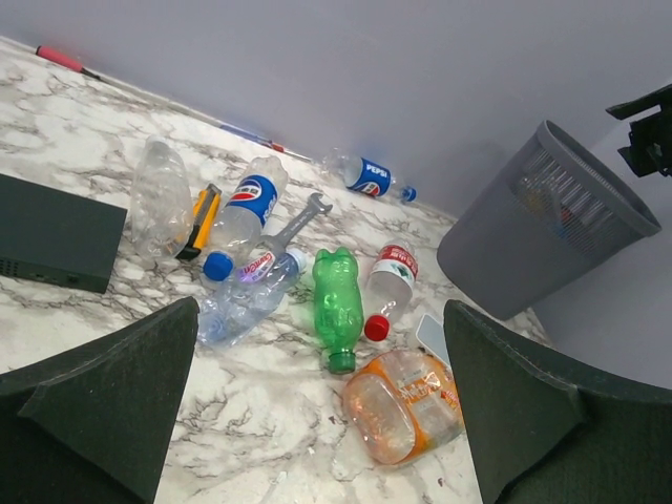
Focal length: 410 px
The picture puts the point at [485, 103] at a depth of 79.6 cm.
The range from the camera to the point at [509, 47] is 72.2 cm.
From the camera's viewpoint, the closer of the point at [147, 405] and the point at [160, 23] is the point at [147, 405].
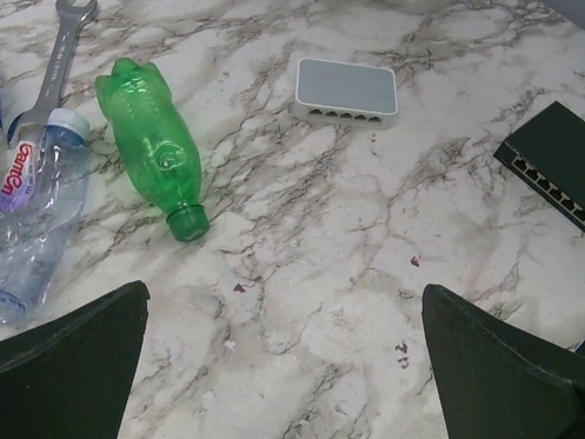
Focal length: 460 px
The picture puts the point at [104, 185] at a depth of 40.6 cm.
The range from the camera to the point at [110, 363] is 12.1 cm.
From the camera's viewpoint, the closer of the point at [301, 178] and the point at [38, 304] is the point at [38, 304].
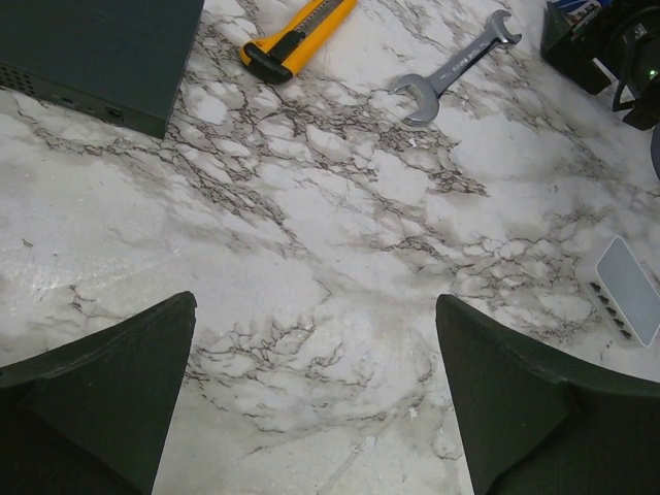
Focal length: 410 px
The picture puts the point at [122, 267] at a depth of 23.7 cm.
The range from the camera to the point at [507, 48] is 44.7 cm.
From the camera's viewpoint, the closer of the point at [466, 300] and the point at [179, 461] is the point at [179, 461].
